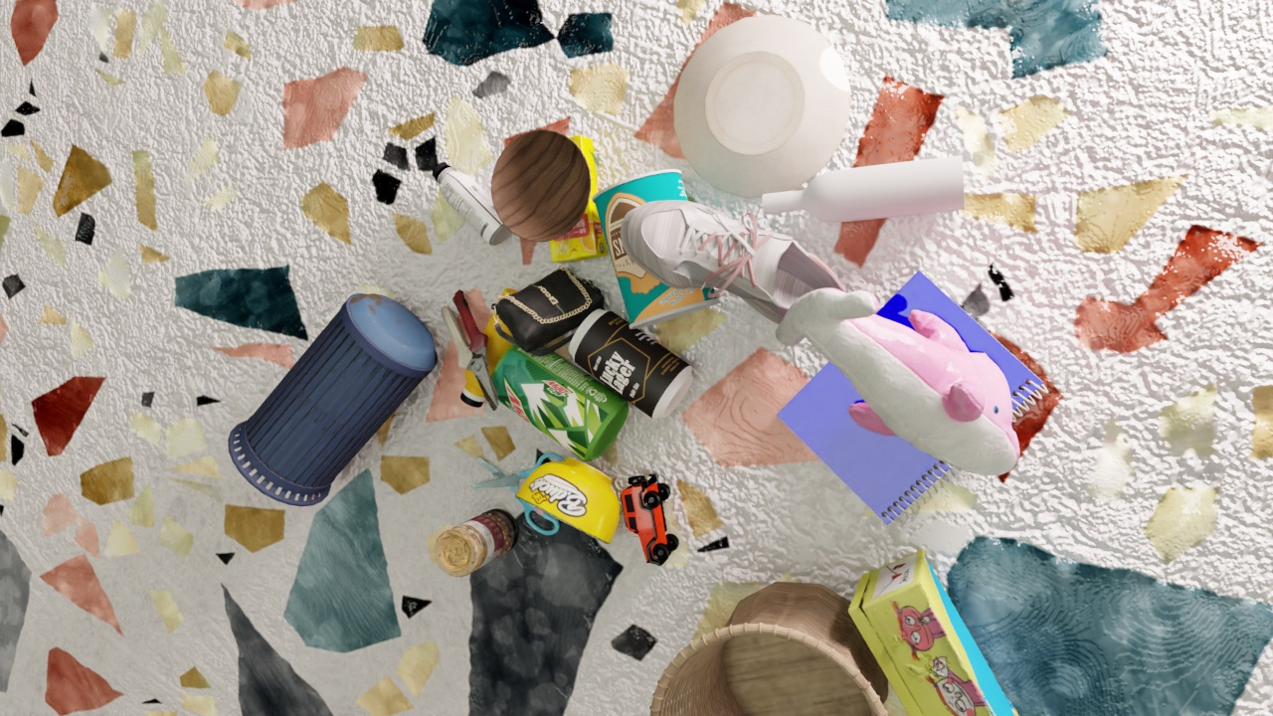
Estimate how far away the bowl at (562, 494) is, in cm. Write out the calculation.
Opposite edges: (521, 482), (620, 521)
Actual size ≈ 11.9 cm
Apparent size = √((620 − 521)² + (521 − 482)²) = 106 px
Focal length ≈ 910 px
Distance from the camera = focal length × actual size ÷ apparent size = 910 × 11.9 ÷ 106 = 102.2 cm
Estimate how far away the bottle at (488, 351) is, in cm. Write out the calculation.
Opposite edges: (475, 288), (479, 406)
Actual size ≈ 13.9 cm
Apparent size = √((479 − 475)² + (406 − 288)²) = 118 px
Distance from the camera = focal length × actual size ÷ apparent size = 910 × 13.9 ÷ 118 = 107.2 cm
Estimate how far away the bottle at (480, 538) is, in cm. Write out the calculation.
Opposite edges: (435, 562), (516, 525)
Actual size ≈ 10.5 cm
Apparent size = √((516 − 435)² + (562 − 525)²) = 89 px
Distance from the camera = focal length × actual size ÷ apparent size = 910 × 10.5 ÷ 89 = 107.4 cm
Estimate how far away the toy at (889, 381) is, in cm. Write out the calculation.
Opposite edges: (777, 327), (1017, 434)
Actual size ≈ 24.8 cm
Apparent size = √((1017 − 777)² + (434 − 327)²) = 263 px
Distance from the camera = focal length × actual size ÷ apparent size = 910 × 24.8 ÷ 263 = 85.8 cm
